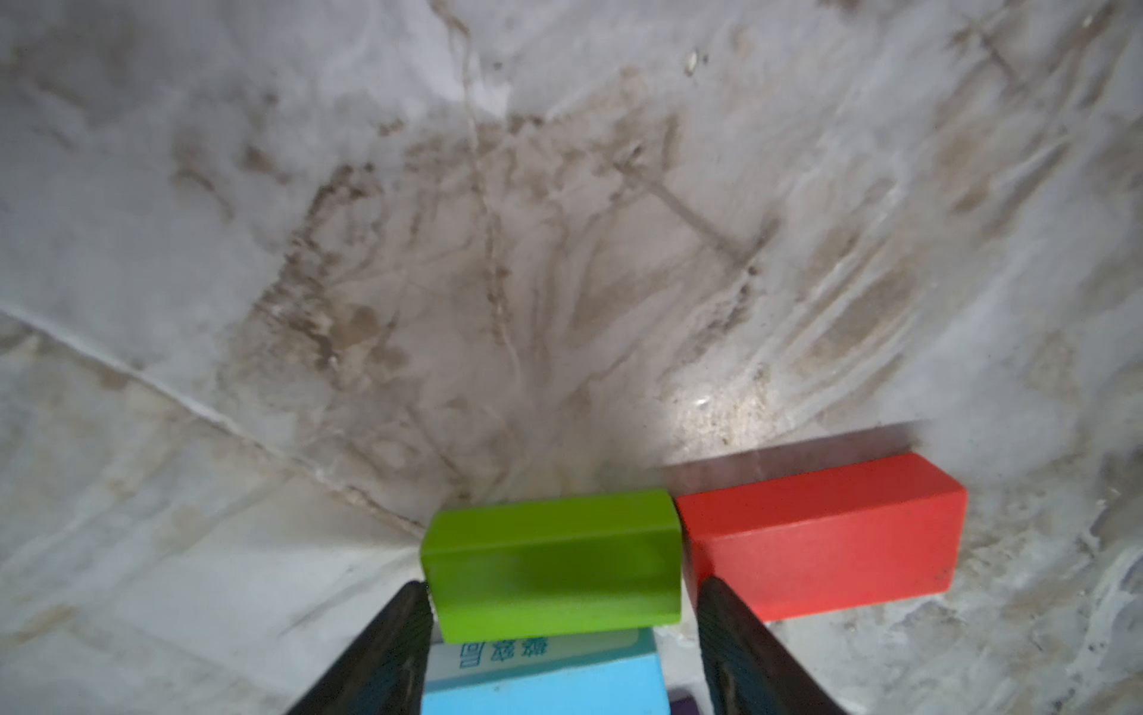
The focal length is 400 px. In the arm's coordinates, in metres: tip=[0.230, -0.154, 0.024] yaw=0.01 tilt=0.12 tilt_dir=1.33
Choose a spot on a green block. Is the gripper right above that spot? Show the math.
Green block: at (550, 556)
Where the gripper would land: (564, 597)
Gap right in the picture: about -0.004 m
Gap up in the picture: about 0.012 m
Picture right, in the arm's axes = (cos(yaw), sin(yaw)) = (cos(0.01), sin(0.01)) = (1.000, 0.010)
Picture up, in the arm's axes = (-sin(yaw), cos(yaw)) = (-0.010, 1.000)
Move = gap right * picture right + gap up * picture up = -0.004 * (1.000, 0.010) + 0.012 * (-0.010, 1.000) = (-0.004, 0.012) m
Target = tip + move = (0.230, -0.154) + (-0.004, 0.012) = (0.226, -0.142) m
Distance to move = sqrt((-0.004)^2 + 0.012^2) = 0.013 m
Lined up (within 0.02 m)? 0.013 < 0.02, so yes
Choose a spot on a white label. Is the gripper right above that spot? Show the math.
White label: at (545, 653)
Where the gripper would land: (564, 597)
Gap right in the picture: about -0.005 m
Gap up in the picture: about -0.025 m
Picture right, in the arm's axes = (cos(yaw), sin(yaw)) = (cos(0.01), sin(0.01)) = (1.000, 0.010)
Picture up, in the arm's axes = (-sin(yaw), cos(yaw)) = (-0.010, 1.000)
Move = gap right * picture right + gap up * picture up = -0.005 * (1.000, 0.010) + (-0.025) * (-0.010, 1.000) = (-0.005, -0.025) m
Target = tip + move = (0.230, -0.154) + (-0.005, -0.025) = (0.225, -0.179) m
Distance to move = sqrt((-0.005)^2 + (-0.025)^2) = 0.025 m
Lined up (within 0.02 m)? 0.025 >= 0.02, so no
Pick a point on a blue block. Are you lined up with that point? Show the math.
Blue block: at (545, 690)
Where the gripper would land: (564, 597)
Gap right in the picture: about -0.005 m
Gap up in the picture: about -0.032 m
Picture right, in the arm's axes = (cos(yaw), sin(yaw)) = (cos(0.01), sin(0.01)) = (1.000, 0.010)
Picture up, in the arm's axes = (-sin(yaw), cos(yaw)) = (-0.010, 1.000)
Move = gap right * picture right + gap up * picture up = -0.005 * (1.000, 0.010) + (-0.032) * (-0.010, 1.000) = (-0.005, -0.032) m
Target = tip + move = (0.230, -0.154) + (-0.005, -0.032) = (0.225, -0.186) m
Distance to move = sqrt((-0.005)^2 + (-0.032)^2) = 0.032 m
Lined up (within 0.02 m)? 0.032 >= 0.02, so no
